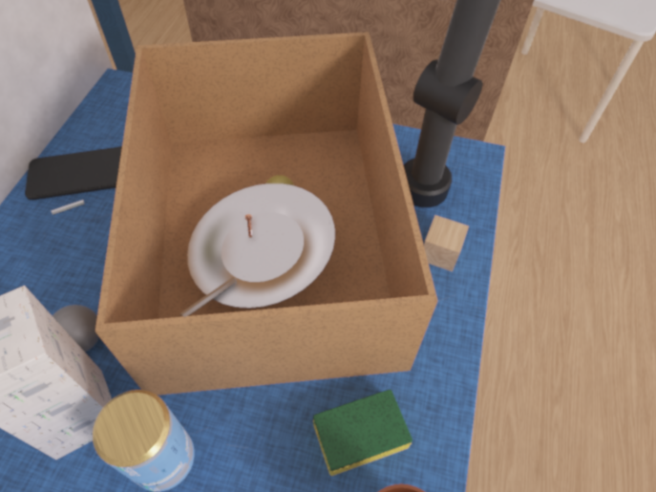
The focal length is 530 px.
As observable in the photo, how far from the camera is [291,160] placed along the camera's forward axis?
796 mm

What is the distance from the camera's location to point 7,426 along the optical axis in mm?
461

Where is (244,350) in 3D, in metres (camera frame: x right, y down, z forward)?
(-0.081, 0.102, 0.522)

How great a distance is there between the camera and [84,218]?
0.734 metres

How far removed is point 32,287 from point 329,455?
0.429 metres

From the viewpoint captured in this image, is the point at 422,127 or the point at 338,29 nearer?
the point at 422,127

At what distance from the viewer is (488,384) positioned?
1485mm

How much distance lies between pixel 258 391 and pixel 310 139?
0.397 m

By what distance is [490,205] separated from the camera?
0.759 metres

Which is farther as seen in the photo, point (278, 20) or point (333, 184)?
point (278, 20)

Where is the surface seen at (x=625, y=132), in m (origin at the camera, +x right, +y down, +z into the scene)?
(1.134, -0.433, 2.051)

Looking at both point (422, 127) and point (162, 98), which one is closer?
point (422, 127)

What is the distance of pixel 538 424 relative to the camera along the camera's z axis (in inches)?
56.18

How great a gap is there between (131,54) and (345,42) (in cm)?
142.4

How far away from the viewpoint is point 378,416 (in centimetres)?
56.2

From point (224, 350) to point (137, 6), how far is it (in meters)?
2.433

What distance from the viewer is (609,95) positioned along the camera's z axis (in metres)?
1.830
